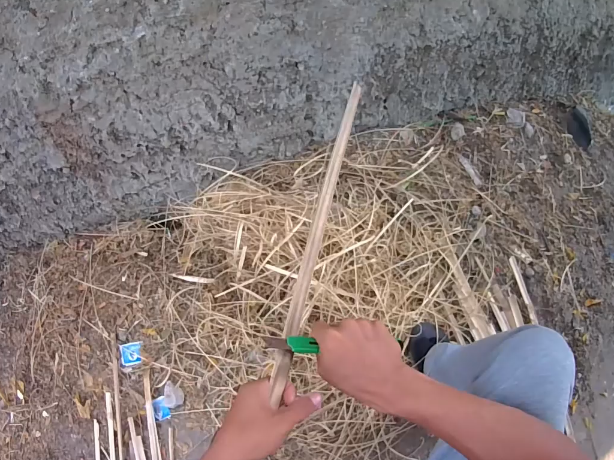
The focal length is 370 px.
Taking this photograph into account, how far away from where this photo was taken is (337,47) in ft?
2.788

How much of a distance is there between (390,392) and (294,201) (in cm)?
62.7

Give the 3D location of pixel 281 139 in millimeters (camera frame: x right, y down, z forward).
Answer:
(-68, -261, 1037)

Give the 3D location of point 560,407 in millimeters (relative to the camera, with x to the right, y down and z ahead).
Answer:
(301, 191, 317)

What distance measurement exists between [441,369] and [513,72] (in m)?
1.028

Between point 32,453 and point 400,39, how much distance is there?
1.532 m

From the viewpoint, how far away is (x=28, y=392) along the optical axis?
75.9cm

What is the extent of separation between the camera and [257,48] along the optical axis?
78.3 centimetres

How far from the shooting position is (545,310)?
2.757 feet

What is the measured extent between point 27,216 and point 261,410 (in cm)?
96.9

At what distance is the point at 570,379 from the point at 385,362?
0.244m

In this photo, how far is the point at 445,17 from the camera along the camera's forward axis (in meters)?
0.852

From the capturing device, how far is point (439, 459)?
0.371 m

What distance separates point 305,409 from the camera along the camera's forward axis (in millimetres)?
351

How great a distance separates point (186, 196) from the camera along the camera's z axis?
1049 millimetres

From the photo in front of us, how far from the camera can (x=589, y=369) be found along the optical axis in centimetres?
72.9

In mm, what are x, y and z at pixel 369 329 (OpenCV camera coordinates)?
(69, 106, 387)
